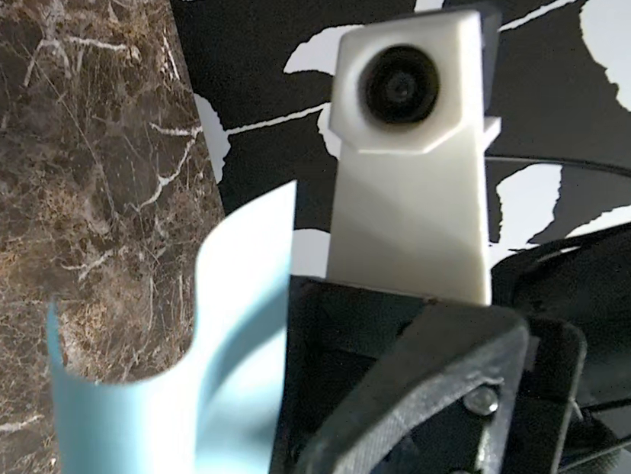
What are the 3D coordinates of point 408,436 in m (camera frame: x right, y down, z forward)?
(0.021, 0.045, 0.131)

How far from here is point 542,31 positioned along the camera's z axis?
1.914 ft

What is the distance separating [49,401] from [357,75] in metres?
0.23

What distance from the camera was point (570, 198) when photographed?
0.62 meters

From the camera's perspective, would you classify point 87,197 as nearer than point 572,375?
No

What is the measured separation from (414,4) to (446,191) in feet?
1.57

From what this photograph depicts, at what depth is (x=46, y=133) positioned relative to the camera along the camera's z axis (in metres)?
0.30

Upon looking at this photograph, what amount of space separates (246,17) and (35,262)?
41.9 cm

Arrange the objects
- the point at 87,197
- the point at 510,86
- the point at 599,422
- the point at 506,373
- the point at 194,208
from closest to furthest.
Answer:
the point at 506,373, the point at 599,422, the point at 87,197, the point at 194,208, the point at 510,86

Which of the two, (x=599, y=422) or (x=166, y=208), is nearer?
(x=599, y=422)

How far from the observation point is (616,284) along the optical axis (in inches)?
8.16

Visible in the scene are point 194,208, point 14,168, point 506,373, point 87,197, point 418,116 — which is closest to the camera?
point 506,373

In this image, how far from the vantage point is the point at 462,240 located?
0.521 feet

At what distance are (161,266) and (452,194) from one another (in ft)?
1.03

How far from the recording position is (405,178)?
0.16m

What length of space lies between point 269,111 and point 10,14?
36.8 centimetres

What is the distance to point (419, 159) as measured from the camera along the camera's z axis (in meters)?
0.15

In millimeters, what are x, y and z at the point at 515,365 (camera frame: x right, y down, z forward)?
(41, 27, 132)

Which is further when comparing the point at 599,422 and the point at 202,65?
the point at 202,65

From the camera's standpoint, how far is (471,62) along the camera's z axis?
0.15 m

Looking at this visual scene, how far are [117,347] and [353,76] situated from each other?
26.2cm

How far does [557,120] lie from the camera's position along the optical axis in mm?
605

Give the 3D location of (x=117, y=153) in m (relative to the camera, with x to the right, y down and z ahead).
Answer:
(-0.152, -0.064, 0.386)
